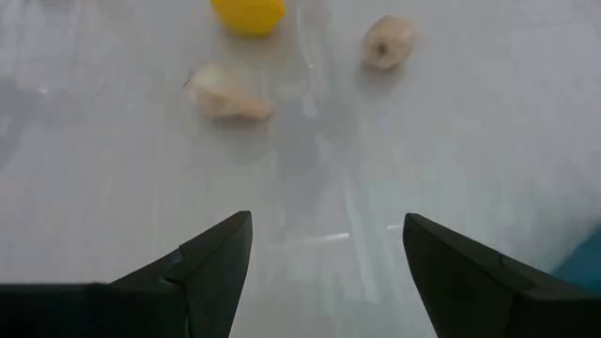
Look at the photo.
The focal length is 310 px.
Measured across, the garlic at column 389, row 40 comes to 38 millimetres.
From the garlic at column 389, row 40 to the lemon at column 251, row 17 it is 119 millimetres.
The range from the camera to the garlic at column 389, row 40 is 241 millimetres.
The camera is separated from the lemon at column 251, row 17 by 263 millimetres.
